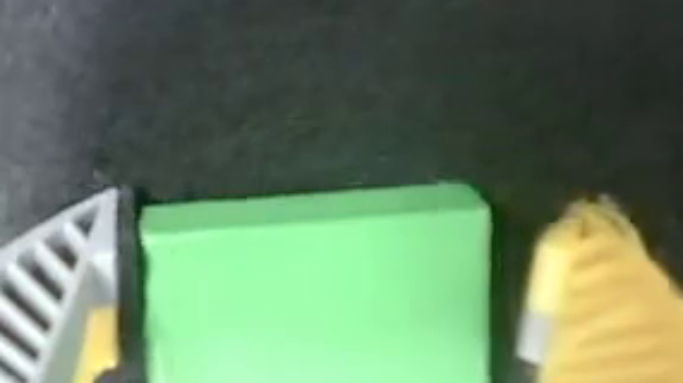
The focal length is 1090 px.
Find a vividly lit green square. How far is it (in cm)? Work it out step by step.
Location: (317, 357)
Opposite edges: (146, 368), (488, 348)
Size in the image = √((488 − 146)² + (368 − 348)²) = 343 px
True size ≈ 4.0 cm
Depth = focal length × true size ÷ size in the image = 1090 × 4.0 ÷ 343 = 12.7 cm
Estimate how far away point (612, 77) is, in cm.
12.8
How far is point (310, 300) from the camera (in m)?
0.125
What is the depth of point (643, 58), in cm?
12.8
